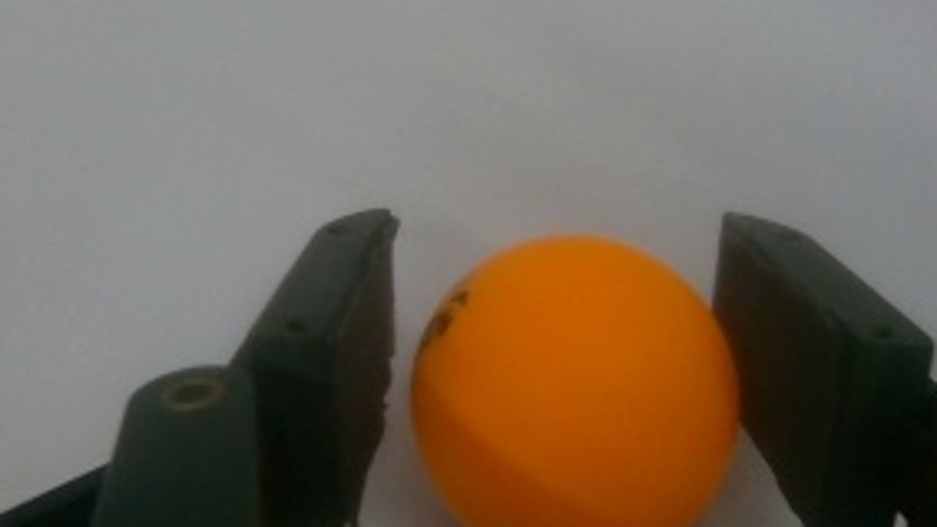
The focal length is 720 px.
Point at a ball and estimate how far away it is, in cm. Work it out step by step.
Position in the image: (571, 399)
Opposite edges: (412, 404), (736, 404)
Span in pixels = 736 - 412 = 324 px
Actual span ≈ 3.7 cm
Distance = focal length * actual span / span in pixels = 720 * 3.7 / 324 = 8.2 cm
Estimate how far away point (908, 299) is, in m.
0.125
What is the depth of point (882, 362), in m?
0.066
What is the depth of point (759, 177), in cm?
13.7
